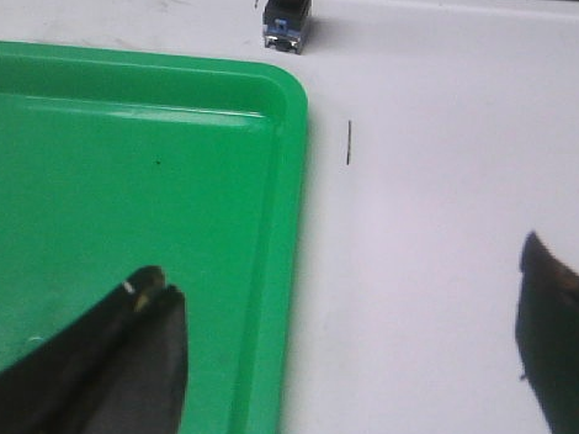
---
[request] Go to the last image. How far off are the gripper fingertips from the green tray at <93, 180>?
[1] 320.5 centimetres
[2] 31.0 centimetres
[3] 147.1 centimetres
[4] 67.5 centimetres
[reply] [2]
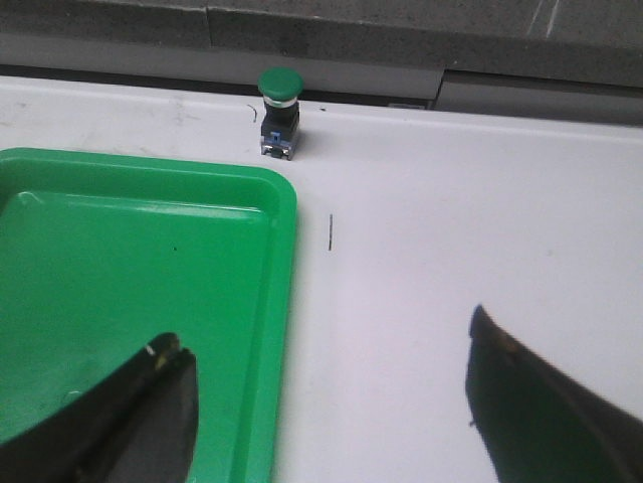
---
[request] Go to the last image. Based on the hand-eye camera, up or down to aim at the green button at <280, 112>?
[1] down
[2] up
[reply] [2]
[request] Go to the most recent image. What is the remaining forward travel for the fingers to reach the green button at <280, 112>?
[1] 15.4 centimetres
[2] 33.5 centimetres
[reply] [2]
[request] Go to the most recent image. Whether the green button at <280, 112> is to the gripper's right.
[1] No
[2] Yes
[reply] [1]
